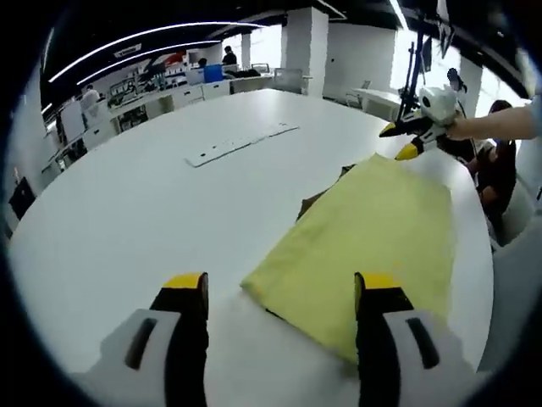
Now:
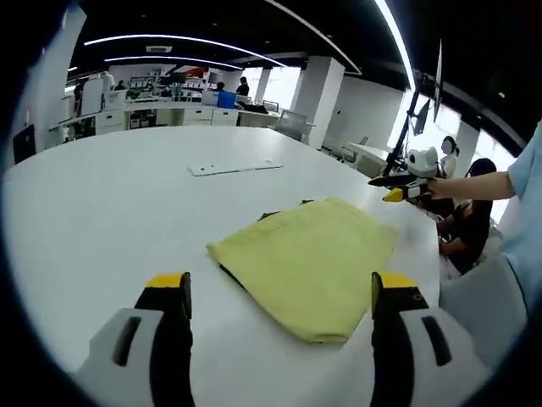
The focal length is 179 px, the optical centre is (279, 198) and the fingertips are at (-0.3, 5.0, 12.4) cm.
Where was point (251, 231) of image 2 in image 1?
[297, 238]
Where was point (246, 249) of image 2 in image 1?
[297, 269]
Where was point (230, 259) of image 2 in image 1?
[279, 295]
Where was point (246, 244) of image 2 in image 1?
[294, 262]
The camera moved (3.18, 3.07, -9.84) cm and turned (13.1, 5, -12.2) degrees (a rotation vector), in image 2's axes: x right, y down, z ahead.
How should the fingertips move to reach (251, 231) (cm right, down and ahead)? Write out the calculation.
Match in image 1: (297, 238)
Lens distortion: small
With the camera's turn undone = (297, 238) rotated by (-13.1, -5, 12.2) degrees = (268, 285)
Parallax in y = 285 − 231 = 54 px
Pixels from centre = 285 − 198 = 87 px
Depth = (focal length × move down − pixels from centre × move ahead) / parallax = (179 × 3.07 − 87 × (-9.84)) / 54 = (549.53 − (-856.08)) / 54 = 1405.61 / 54 = 26.0 cm
Right of the camera ≈ -4.1 cm
Down from the camera ≈ 5.0 cm
From the fingertips = (right, down, depth) − fingertips = (-4.1, 5.0, 26.0) − (-0.3, 5.0, 12.4) = (-3.8, 0.0, 13.6) cm
Between the fingers? no
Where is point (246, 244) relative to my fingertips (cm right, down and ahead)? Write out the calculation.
Match in image 1: (294, 262)
Lens distortion: small
With the camera's turn undone = (294, 262) rotated by (-13.1, -5, 12.2) degrees = (259, 313)
Parallax in y = 313 − 244 = 69 px
Pixels from centre = 313 − 198 = 115 px
Depth = (focal length × move down − pixels from centre × move ahead) / parallax = (179 × 3.07 − 115 × (-9.84)) / 69 = (549.53 − (-1131.6)) / 69 = 1681.13 / 69 = 24.4 cm
Right of the camera ≈ -4.7 cm
Down from the camera ≈ 6.5 cm
From the fingertips = (right, down, depth) − fingertips = (-4.7, 6.5, 24.4) − (-0.3, 5.0, 12.4) = (-4.4, 1.5, 12.0) cm
Between the fingers? no
